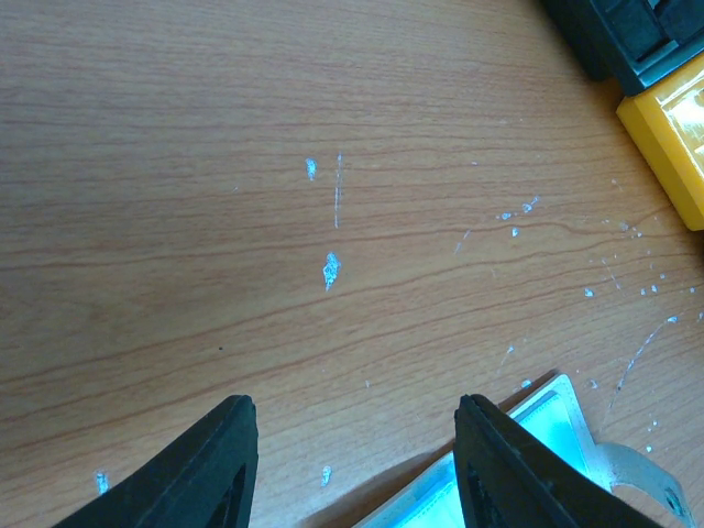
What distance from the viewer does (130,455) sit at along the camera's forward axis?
0.395ft

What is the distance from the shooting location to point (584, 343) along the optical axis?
0.220 metres

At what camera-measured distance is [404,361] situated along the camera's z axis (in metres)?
0.167

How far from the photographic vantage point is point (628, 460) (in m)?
0.207

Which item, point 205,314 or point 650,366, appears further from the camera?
point 650,366

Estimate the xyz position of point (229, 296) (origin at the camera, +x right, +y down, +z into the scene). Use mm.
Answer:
(-39, 10, 140)

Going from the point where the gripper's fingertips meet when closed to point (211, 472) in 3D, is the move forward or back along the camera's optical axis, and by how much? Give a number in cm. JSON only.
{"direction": "back", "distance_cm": 2.4}

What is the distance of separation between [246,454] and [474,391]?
0.117 m

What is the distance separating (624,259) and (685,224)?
0.062 metres

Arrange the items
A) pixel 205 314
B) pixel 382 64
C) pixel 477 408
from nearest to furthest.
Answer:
1. pixel 477 408
2. pixel 205 314
3. pixel 382 64

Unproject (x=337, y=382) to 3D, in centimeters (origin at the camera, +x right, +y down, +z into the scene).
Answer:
(-0.4, 4.2, 15.3)

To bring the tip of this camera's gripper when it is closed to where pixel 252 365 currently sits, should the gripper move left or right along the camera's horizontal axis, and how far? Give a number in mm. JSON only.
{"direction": "left", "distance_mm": 33}

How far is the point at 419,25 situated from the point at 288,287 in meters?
0.139

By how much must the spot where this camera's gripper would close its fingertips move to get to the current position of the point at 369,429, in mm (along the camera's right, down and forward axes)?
(6, 25, 61)

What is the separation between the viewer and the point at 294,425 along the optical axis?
144 millimetres

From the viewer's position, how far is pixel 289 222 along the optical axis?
0.504 ft

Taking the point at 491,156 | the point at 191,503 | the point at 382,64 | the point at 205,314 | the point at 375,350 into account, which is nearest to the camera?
the point at 191,503

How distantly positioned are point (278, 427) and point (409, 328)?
6.3 cm

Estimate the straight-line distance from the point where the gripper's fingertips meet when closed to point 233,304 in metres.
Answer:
0.063

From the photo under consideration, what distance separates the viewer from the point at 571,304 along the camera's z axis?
0.720 feet

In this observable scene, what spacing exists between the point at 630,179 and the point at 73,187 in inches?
11.49

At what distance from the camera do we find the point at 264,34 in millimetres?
160

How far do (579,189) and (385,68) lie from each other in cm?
13.1

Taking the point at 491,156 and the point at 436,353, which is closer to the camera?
the point at 436,353

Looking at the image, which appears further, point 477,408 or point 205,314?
point 205,314

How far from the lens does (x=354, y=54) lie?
17.8 centimetres

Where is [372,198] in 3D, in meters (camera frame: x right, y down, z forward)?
(0.010, -0.027, 0.172)
